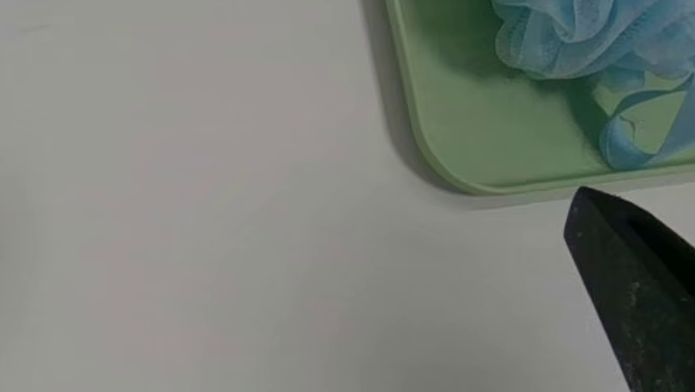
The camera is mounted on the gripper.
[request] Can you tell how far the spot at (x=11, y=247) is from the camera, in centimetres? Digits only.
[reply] 28.3
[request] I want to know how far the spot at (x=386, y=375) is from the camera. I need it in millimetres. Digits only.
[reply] 321
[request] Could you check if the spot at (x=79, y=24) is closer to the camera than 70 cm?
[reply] yep
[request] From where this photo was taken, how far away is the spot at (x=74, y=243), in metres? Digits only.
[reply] 0.291
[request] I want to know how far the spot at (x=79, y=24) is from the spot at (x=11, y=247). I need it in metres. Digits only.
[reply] 0.095
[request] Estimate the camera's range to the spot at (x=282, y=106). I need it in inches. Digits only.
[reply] 13.1
